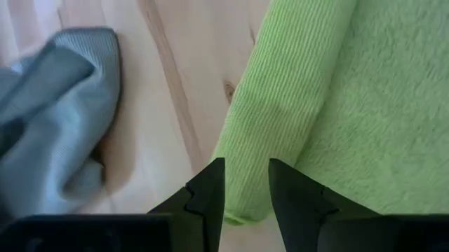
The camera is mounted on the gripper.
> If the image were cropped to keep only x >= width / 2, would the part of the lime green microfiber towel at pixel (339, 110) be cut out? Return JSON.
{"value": "no"}
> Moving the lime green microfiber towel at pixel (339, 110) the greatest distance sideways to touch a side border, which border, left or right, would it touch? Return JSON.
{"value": "left"}
